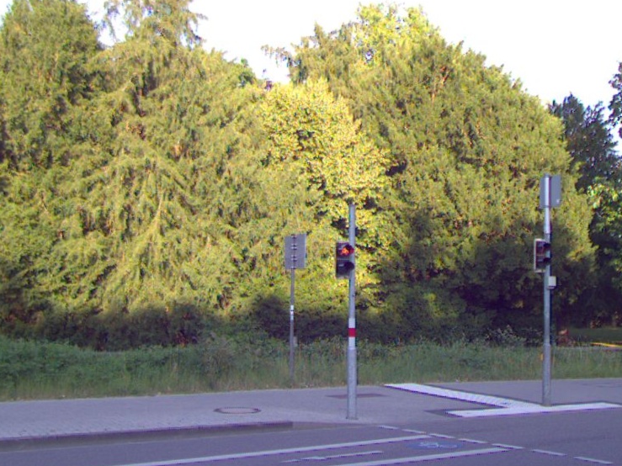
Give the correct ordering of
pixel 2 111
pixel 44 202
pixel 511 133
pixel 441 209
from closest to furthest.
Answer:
pixel 2 111 < pixel 44 202 < pixel 441 209 < pixel 511 133

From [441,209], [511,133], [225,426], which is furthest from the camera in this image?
[511,133]

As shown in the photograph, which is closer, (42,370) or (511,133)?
(42,370)

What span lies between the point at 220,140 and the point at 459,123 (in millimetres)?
12946

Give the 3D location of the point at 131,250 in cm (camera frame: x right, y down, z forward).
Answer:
(-710, 68, 3304)

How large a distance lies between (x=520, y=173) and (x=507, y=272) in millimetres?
4583

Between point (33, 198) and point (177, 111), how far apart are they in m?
7.16

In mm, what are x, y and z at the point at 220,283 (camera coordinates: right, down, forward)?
(-3683, 1967, 33603)

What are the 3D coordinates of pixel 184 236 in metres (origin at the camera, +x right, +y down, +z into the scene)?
(-5.35, 0.17, 35.17)

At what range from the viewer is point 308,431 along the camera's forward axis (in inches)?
451

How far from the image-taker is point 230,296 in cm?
3310

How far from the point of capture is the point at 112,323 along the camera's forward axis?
36586mm

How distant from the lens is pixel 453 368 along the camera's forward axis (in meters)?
21.4

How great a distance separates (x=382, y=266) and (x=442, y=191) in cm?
439

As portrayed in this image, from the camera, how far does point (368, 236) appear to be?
1599 inches

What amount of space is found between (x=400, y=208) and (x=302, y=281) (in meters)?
7.82

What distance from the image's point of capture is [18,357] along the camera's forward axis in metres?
16.7

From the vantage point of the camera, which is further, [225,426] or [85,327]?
[85,327]

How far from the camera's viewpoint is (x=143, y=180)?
3461 cm

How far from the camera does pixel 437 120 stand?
4252 centimetres

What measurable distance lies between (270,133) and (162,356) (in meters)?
22.4

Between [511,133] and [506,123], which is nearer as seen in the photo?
[506,123]

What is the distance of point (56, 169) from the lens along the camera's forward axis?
3583cm
